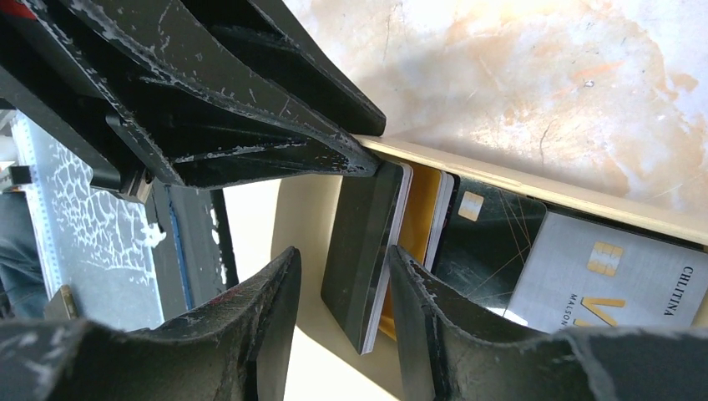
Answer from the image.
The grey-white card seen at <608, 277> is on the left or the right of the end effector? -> From what I can see, right.
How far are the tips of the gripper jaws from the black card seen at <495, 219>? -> It measures 2.5 inches.
